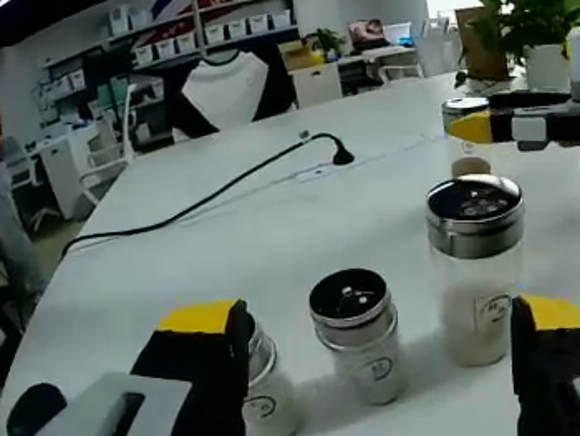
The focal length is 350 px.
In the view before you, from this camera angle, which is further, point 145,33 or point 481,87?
point 145,33

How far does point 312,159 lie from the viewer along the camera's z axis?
0.654 meters

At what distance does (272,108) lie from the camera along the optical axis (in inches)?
47.14

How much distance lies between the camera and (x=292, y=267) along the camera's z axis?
37.3 centimetres

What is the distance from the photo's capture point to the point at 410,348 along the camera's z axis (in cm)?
23.6

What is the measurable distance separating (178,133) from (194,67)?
0.822 feet

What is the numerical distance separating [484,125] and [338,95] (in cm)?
275.6

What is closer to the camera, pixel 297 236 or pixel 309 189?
pixel 297 236

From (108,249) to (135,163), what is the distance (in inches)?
24.07

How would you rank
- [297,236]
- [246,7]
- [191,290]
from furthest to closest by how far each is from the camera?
[246,7] > [297,236] > [191,290]

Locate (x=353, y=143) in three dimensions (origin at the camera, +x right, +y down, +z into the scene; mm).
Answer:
(128, -150, 683)

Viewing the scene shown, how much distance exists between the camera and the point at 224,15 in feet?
14.605

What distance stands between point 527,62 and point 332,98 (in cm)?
224.1

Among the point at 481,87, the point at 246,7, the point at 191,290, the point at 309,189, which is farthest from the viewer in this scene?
the point at 246,7

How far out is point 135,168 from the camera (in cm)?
99.1

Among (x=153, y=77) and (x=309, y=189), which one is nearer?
(x=309, y=189)

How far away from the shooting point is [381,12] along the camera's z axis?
15.271 feet

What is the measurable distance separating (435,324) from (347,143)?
505 millimetres

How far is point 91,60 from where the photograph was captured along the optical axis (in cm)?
301.2

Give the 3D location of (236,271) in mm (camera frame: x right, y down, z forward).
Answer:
(-63, 61, 395)

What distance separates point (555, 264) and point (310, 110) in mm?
964

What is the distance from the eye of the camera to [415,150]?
1.878 ft

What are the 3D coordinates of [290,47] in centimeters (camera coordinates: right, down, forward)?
(-4.7, -151.3, 288.2)
